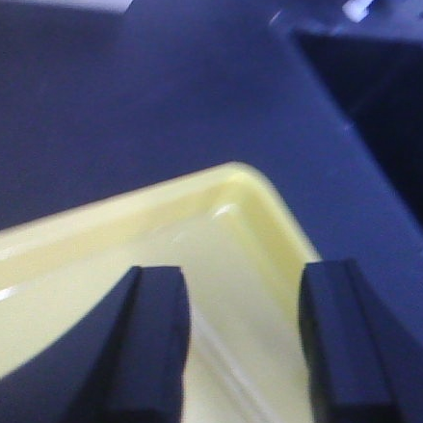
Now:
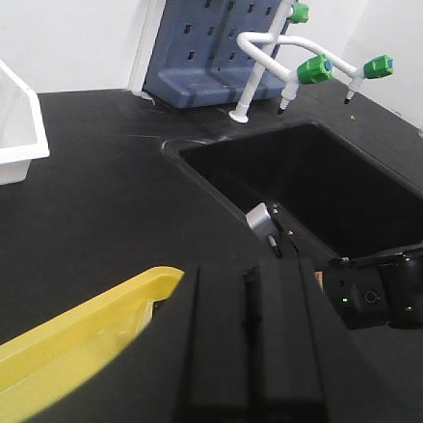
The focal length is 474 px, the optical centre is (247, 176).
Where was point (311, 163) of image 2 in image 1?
[406, 89]
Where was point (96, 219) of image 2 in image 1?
[198, 82]
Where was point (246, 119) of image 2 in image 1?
[362, 16]
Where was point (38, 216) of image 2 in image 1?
[137, 58]
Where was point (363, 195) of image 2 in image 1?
out of view
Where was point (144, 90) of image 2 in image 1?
out of view
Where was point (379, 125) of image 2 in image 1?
out of view
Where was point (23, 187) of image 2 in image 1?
[124, 18]
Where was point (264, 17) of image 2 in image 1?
out of view
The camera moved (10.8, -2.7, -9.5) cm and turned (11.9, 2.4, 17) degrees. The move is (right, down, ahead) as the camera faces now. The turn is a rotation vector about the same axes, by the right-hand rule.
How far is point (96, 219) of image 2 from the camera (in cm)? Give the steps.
Same point in image 1: (198, 82)
Lens distortion: small
Corrected for the turn = (198, 82) rotated by (-11.9, -2.4, -17) degrees = (168, 201)
Shift in x = 168 − 96 = 72 px
Pixels from centre = 168 − 247 = -79 px
Depth = (focal length × move right − pixels from centre × move ahead) / shift = (474 × 10.8 − (-79) × (-9.5)) / 72 = (5119.2 − 750.5) / 72 = 4368.7 / 72 = 60.7 cm
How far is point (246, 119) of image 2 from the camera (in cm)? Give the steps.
Same point in image 1: (362, 16)
Lens distortion: small
Corrected for the turn = (362, 16) rotated by (-11.9, -2.4, -17) degrees = (301, 98)
Shift in x = 301 − 246 = 55 px
Pixels from centre = 301 − 247 = 54 px
Depth = (focal length × move right − pixels from centre × move ahead) / shift = (474 × 10.8 − 54 × (-9.5)) / 55 = (5119.2 − (-513)) / 55 = 5632.2 / 55 = 102.4 cm
